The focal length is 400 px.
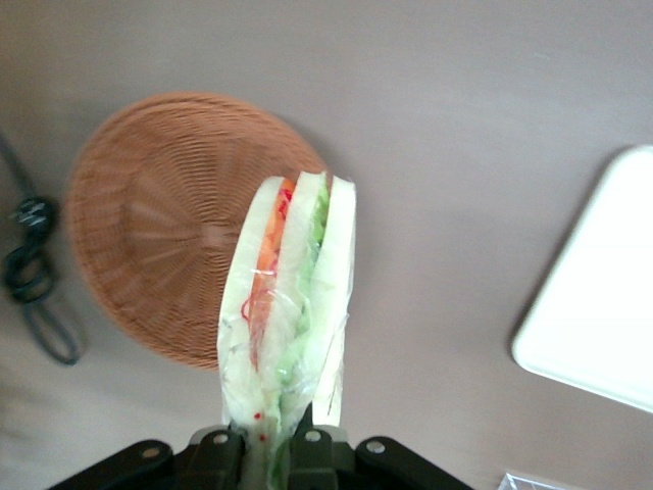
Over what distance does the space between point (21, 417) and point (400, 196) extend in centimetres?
62.2

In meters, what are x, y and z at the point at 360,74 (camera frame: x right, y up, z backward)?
(0.031, 0.173, -0.389)

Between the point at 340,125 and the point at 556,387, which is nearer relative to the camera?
the point at 340,125

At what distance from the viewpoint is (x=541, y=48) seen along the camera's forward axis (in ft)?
1.203

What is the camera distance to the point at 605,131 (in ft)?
1.253

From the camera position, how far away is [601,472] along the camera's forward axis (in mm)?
500

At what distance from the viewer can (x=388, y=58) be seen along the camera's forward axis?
0.382m

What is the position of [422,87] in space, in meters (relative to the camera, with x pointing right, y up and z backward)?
(0.092, 0.160, -0.387)

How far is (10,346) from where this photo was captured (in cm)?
53.7

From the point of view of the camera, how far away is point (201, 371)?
1.693 ft

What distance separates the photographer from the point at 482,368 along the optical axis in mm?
474

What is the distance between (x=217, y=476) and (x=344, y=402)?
0.447m

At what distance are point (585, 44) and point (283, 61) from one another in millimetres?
283

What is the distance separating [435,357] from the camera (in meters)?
0.476

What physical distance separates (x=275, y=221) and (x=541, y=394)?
0.454m

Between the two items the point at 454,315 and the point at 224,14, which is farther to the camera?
the point at 454,315

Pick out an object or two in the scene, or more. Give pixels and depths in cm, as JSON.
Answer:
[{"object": "sandwich", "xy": [291, 306], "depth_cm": 14.3}]

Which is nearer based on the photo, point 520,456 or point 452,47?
point 452,47
